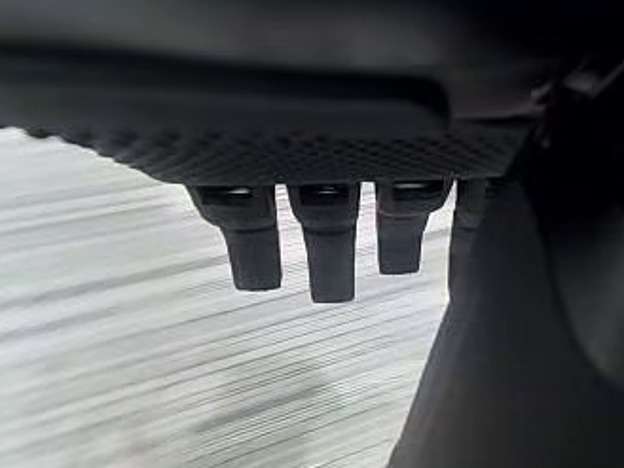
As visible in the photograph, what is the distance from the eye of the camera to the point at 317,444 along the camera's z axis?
51.8 centimetres

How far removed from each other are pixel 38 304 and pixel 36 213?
8.7cm

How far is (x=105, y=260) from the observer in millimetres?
549

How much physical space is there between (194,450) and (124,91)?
1.592 feet

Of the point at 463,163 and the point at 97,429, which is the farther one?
the point at 97,429

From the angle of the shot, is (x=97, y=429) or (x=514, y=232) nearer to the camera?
(x=514, y=232)

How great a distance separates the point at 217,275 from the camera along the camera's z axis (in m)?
0.56

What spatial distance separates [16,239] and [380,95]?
551 mm

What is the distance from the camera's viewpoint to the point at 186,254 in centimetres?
56.3

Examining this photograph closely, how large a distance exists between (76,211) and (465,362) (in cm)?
54.8

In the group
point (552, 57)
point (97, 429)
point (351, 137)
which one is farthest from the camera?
point (97, 429)

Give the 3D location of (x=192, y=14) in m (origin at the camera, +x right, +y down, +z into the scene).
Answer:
(-0.011, -0.020, 0.054)

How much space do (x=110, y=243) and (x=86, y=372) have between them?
11.8cm

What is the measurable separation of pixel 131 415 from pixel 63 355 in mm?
78

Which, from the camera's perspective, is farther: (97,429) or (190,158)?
(97,429)

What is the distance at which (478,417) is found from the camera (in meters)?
0.07

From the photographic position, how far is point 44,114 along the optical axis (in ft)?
0.23

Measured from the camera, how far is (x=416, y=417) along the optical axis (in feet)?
0.27

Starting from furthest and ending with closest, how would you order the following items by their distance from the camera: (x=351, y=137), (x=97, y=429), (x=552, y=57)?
(x=97, y=429), (x=351, y=137), (x=552, y=57)

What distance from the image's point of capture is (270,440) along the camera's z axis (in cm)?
51.2

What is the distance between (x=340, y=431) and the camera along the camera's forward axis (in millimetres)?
526

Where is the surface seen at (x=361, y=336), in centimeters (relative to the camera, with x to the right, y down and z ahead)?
(4.9, 10.3, 56.3)

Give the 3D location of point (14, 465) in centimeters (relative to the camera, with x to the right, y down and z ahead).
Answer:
(-23.1, 18.2, 47.4)
